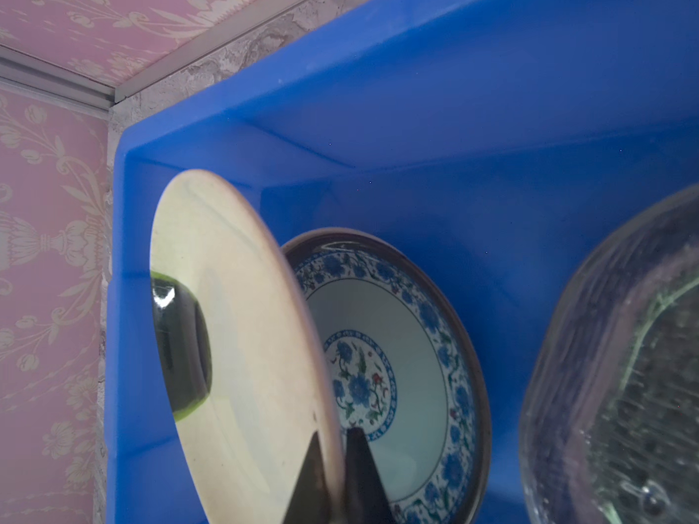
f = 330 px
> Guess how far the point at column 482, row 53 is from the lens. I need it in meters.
about 0.086 meters
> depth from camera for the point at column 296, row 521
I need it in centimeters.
about 6.5 centimeters
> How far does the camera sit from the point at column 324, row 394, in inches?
about 3.0 inches
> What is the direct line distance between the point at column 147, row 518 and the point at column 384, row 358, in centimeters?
about 16.6 centimeters
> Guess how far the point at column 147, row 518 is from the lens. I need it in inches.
about 7.5 inches
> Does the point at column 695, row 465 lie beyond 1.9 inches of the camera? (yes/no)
yes
